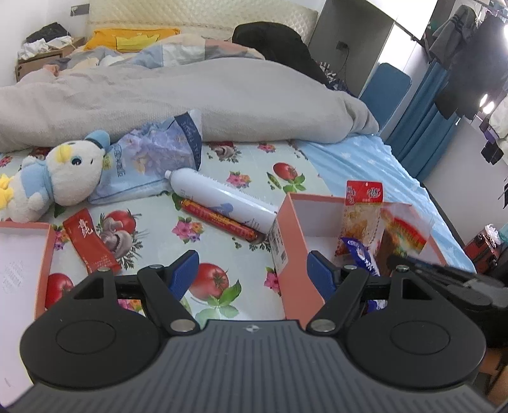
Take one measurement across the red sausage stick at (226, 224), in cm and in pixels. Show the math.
True span ≈ 16.5 cm
Endpoints: (181, 203), (259, 240)
Span in the image = sqrt((259 - 181)^2 + (240 - 203)^2) = 86 px
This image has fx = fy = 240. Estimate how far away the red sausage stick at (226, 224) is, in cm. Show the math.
Depth = focal length * true span / span in the image = 240 * 16.5 / 86 = 46.0 cm
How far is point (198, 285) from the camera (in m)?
0.349
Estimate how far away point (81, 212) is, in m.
0.352
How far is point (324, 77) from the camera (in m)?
1.120
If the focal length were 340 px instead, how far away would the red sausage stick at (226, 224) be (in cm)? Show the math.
Depth = focal length * true span / span in the image = 340 * 16.5 / 86 = 65.2 cm
